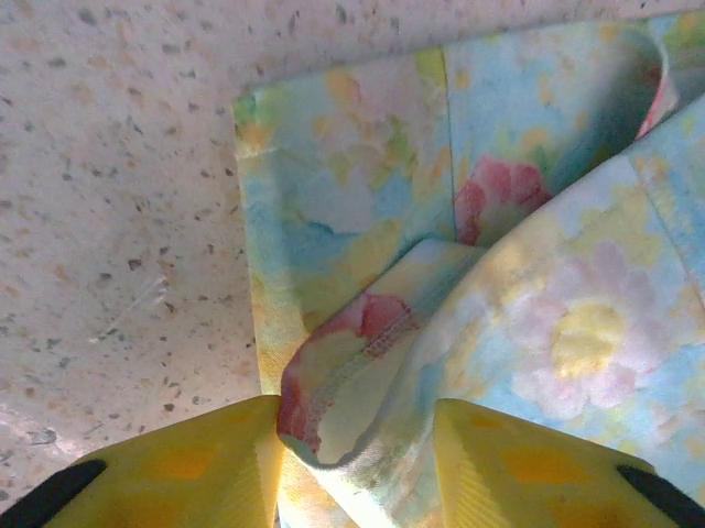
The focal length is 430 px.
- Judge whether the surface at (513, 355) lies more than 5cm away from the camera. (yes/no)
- Yes
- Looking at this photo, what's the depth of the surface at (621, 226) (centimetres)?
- It's roughly 12.2cm from the lens.
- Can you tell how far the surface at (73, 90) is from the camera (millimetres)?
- About 88mm from the camera.
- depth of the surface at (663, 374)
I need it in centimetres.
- Depth: 12.8cm.
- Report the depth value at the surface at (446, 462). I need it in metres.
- Depth: 0.084m.
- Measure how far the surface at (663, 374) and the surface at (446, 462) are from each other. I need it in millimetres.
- It's about 88mm.
